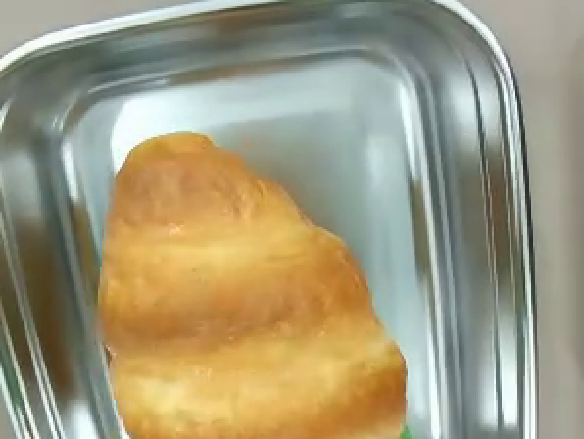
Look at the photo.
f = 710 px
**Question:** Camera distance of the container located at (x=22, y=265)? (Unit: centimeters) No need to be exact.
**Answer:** 18

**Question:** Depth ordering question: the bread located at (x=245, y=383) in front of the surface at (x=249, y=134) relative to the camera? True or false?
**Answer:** True

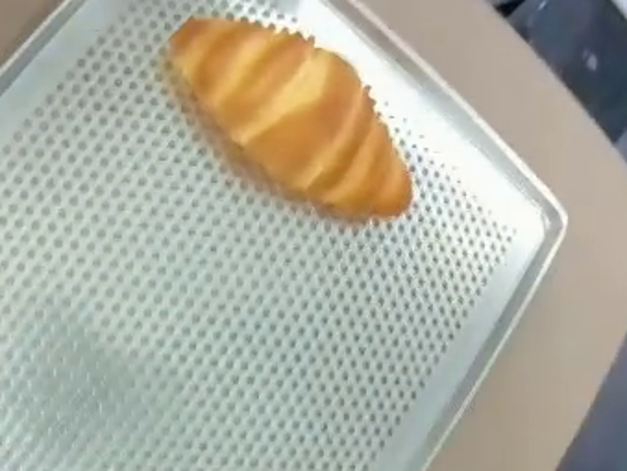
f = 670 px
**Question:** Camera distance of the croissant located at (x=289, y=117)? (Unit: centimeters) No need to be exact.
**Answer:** 31

